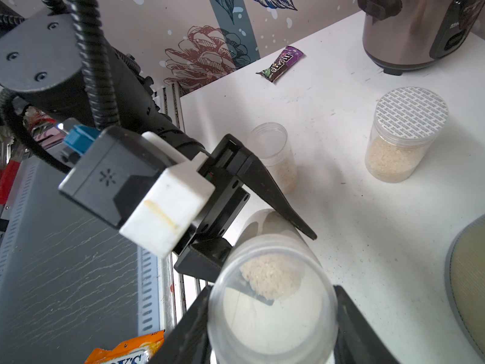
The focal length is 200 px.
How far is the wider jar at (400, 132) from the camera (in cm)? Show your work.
Actual size: about 8.2 cm
Opposite edges: (374, 116), (427, 149)
Size in pixels = sqrt((427 - 374)^2 + (149 - 116)^2) = 62 px
Distance = focal length * actual size / size in pixels = 200 * 8.2 / 62 = 26.5 cm
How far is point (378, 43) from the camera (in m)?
0.42
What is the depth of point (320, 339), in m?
0.08
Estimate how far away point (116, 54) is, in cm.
12.7
